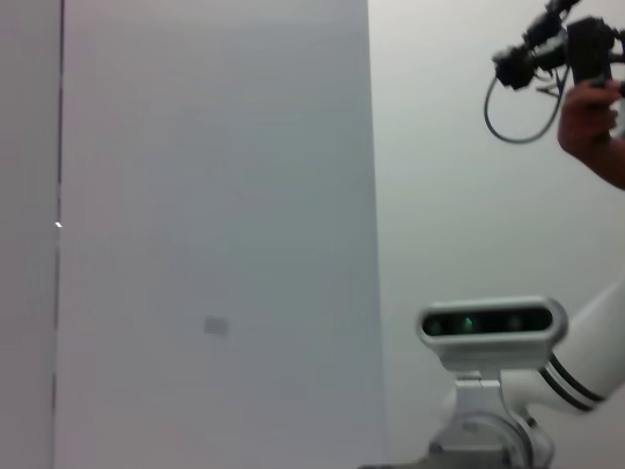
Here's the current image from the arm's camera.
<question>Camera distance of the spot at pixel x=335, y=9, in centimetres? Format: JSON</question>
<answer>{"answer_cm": 80.2}</answer>
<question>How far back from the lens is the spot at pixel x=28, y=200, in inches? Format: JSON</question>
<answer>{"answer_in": 28.8}</answer>
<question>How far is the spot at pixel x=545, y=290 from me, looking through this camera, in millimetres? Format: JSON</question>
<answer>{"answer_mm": 1839}</answer>
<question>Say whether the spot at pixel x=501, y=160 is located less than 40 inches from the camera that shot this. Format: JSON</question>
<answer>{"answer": false}</answer>
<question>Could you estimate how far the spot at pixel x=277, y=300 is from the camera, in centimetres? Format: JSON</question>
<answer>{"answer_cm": 77.1}</answer>
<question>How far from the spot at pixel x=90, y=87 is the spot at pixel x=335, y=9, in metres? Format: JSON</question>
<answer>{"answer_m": 0.290}</answer>
